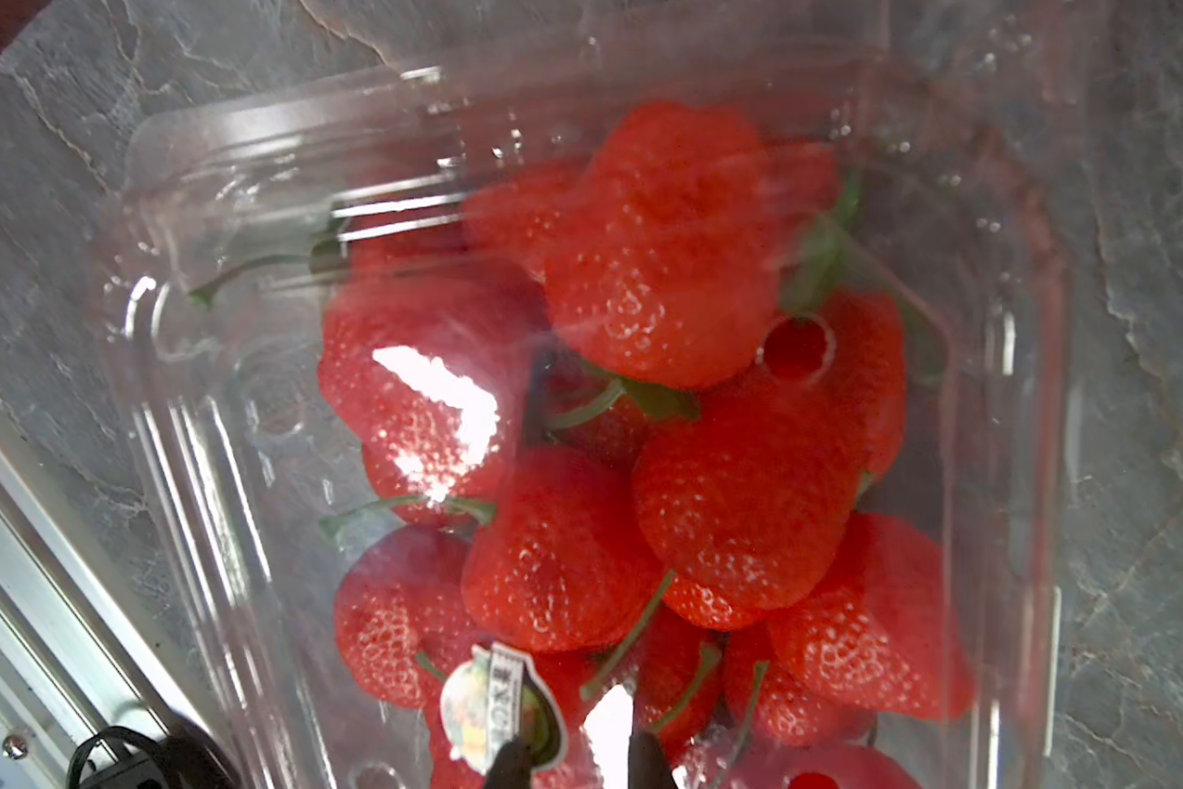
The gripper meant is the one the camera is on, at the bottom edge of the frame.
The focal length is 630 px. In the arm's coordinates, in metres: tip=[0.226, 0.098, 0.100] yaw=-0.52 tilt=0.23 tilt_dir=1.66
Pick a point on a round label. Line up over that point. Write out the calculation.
Round label: at (495, 707)
Going straight down, the gripper lands at: (599, 650)
Error right in the picture ~ -0.014 m
Error up in the picture ~ 0.008 m (measured in the arm's xy plane; from this camera angle, the point appears below the landing spot)
Picture right, in the arm's axes = (cos(yaw), sin(yaw)) = (cos(-0.52), sin(-0.52)) = (0.868, -0.497)
Picture up, in the arm's axes = (-sin(yaw), cos(yaw)) = (0.497, 0.868)
Move = error right * picture right + error up * picture up = -0.014 * (0.868, -0.497) + 0.008 * (0.497, 0.868) = (-0.008, 0.014) m
Target = tip + move = (0.226, 0.098) + (-0.008, 0.014) = (0.218, 0.112) m
Length of the move = sqrt((-0.008)**2 + 0.014**2) = 0.016 m
Lined up before moving (within 0.02 m)? 0.016 < 0.02, so yes
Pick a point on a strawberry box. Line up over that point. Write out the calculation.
Strawberry box: at (659, 440)
Going straight down, the gripper lands at: (599, 650)
Error right in the picture ~ 0.009 m
Error up in the picture ~ 0.040 m
Picture right, in the arm's axes = (cos(yaw), sin(yaw)) = (cos(-0.52), sin(-0.52)) = (0.868, -0.497)
Picture up, in the arm's axes = (-sin(yaw), cos(yaw)) = (0.497, 0.868)
Move = error right * picture right + error up * picture up = 0.009 * (0.868, -0.497) + 0.040 * (0.497, 0.868) = (0.028, 0.030) m
Target = tip + move = (0.226, 0.098) + (0.028, 0.030) = (0.254, 0.128) m
Length of the move = sqrt(0.028**2 + 0.030**2) = 0.041 m
Lined up before moving (within 0.02 m)? 0.041 >= 0.02, so no
